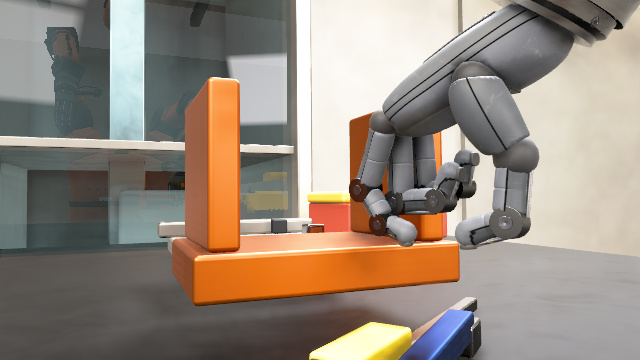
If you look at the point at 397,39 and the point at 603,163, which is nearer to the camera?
the point at 397,39

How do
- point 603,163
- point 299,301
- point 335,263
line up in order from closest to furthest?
point 335,263 < point 299,301 < point 603,163

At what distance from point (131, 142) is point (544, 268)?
611mm

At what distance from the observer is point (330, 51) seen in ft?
6.204

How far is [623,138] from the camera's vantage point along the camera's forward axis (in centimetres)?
249.0

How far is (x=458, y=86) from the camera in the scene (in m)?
0.205

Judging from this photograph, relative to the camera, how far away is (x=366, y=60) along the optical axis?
195.2 cm

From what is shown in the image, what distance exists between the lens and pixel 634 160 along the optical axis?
2516 mm

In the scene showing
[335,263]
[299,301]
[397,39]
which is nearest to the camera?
[335,263]

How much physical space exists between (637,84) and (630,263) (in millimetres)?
2466

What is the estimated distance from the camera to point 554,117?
2305 mm

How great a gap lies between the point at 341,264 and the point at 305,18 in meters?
0.678

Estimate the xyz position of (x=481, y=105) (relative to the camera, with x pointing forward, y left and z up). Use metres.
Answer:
(0.198, -0.068, 0.031)

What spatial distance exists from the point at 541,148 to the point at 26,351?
92.90 inches

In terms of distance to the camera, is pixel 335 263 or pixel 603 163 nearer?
pixel 335 263

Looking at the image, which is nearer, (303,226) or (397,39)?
(303,226)

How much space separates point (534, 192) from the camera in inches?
88.10

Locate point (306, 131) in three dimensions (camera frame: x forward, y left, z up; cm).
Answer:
(84.0, 2.4, 8.6)

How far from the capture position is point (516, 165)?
0.199 m

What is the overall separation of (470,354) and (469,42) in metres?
0.153

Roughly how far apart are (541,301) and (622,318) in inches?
2.38

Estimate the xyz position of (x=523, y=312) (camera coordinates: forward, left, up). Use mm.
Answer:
(335, -144, -94)

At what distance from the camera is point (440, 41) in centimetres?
209.9
